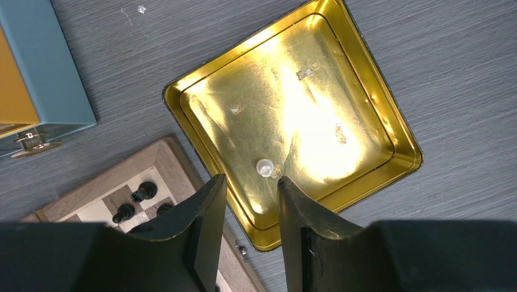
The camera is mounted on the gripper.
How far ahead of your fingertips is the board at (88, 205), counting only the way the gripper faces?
0.041 m

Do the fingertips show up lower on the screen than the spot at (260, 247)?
no

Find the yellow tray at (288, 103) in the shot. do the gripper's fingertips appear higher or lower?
lower

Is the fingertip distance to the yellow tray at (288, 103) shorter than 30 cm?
yes

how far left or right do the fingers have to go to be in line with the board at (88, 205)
left 0.160 m

